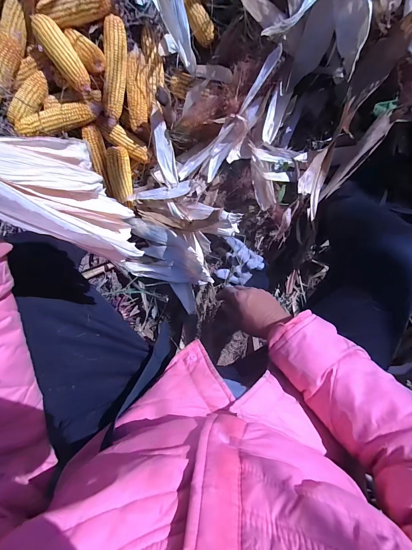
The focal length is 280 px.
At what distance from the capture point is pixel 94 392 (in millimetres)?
364

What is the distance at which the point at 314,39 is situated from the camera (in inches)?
24.19

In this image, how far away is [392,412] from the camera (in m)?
0.294

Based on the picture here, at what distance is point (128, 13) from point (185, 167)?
351 millimetres

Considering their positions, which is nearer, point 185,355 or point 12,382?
point 12,382

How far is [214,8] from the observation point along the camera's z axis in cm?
66.2

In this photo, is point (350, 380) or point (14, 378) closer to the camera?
point (14, 378)

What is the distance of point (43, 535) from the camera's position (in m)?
0.148

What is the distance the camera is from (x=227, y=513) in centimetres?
16.9

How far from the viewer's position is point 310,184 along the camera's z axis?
2.198 ft

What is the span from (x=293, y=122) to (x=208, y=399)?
0.676 metres

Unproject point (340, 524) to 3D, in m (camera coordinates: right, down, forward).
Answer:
(0.075, 0.139, 0.159)

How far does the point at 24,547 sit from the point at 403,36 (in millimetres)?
840

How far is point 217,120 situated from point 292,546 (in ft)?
2.297

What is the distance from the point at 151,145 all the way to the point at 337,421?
2.142 feet

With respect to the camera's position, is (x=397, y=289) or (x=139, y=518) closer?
(x=139, y=518)

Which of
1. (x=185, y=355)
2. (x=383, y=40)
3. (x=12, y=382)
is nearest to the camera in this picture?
(x=12, y=382)

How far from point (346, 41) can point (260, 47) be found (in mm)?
166

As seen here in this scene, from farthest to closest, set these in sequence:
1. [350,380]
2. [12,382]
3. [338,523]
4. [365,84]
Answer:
[365,84], [350,380], [12,382], [338,523]

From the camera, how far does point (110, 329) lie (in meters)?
0.383

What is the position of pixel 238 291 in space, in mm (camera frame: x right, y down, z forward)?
(51, 25, 439)

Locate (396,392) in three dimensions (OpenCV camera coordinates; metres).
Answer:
(0.204, 0.126, 0.307)

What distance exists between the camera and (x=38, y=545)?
0.475 ft
